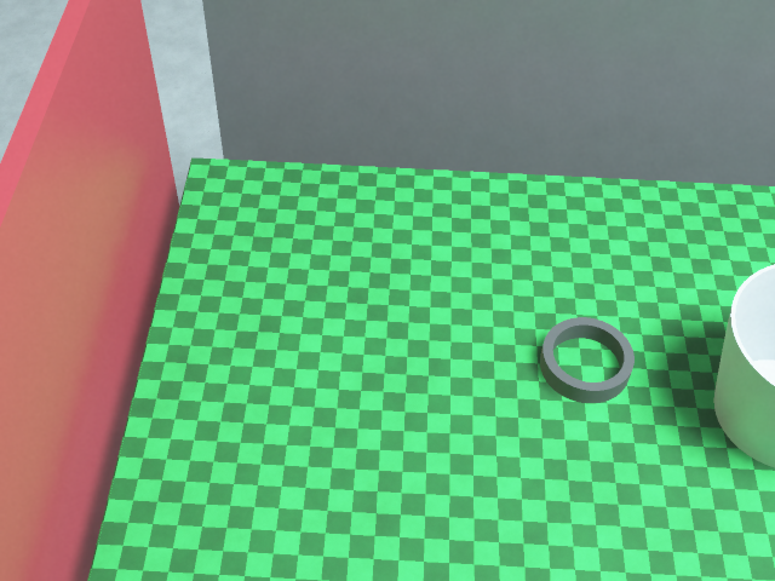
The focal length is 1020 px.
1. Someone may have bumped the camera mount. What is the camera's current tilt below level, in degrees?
50
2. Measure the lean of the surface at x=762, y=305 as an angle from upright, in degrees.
8
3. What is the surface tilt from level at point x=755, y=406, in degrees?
81
